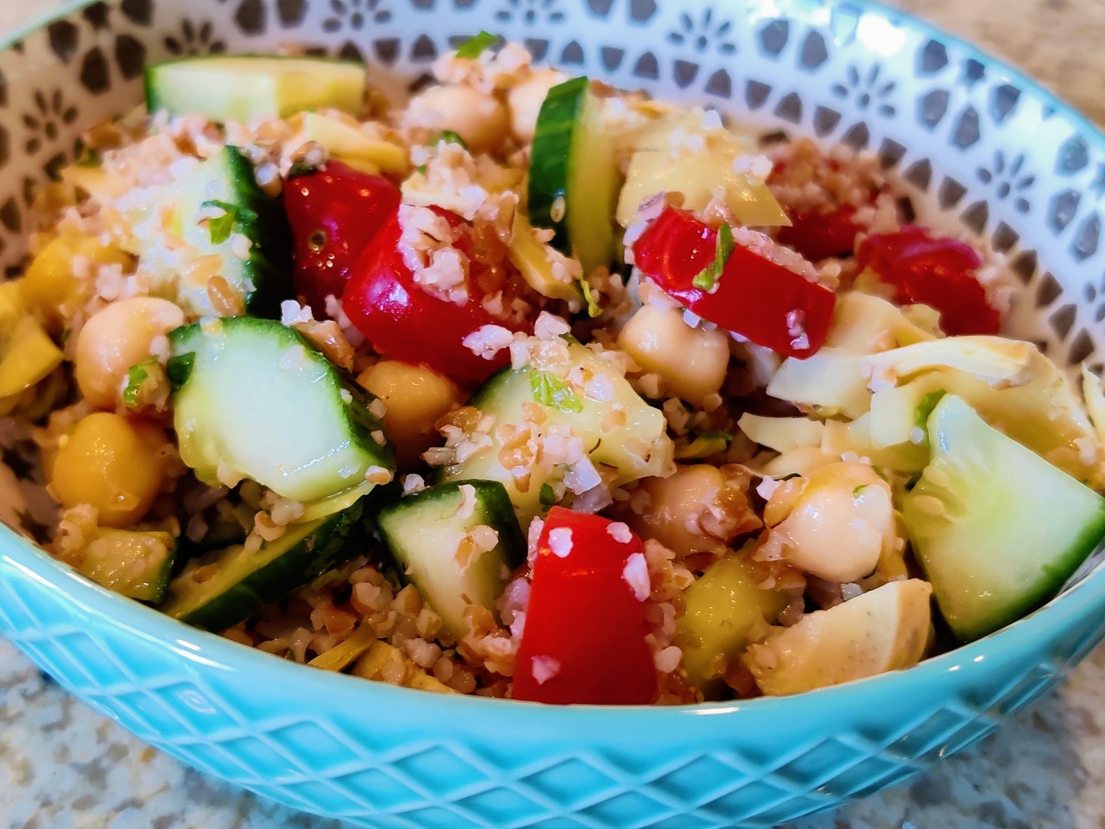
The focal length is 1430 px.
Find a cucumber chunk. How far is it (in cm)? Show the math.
Pixel: (996, 522)
Edges: (946, 396), (1031, 610)
Size in the image = sqrt((1031 - 946)**2 + (610 - 396)**2) = 230 px
True size ~ 2.2 cm
Depth = focal length * true size / size in the image = 1430 * 2.2 / 230 = 13.7 cm
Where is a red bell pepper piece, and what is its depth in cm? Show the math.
Pixel: (736, 286)
Edges: (642, 236), (826, 336)
Size in the image = sqrt((826 - 642)**2 + (336 - 236)**2) = 209 px
True size ~ 2.2 cm
Depth = focal length * true size / size in the image = 1430 * 2.2 / 209 = 15.1 cm
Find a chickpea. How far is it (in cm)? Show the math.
Pixel: (697, 509)
Edges: (637, 518), (749, 500)
Size in the image = sqrt((749 - 637)**2 + (518 - 500)**2) = 113 px
True size ~ 1.1 cm
Depth = focal length * true size / size in the image = 1430 * 1.1 / 113 = 13.9 cm
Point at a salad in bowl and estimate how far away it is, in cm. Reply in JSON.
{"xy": [535, 393], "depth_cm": 14.1}
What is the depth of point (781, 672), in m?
0.13
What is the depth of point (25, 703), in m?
0.15
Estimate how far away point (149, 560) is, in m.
0.14
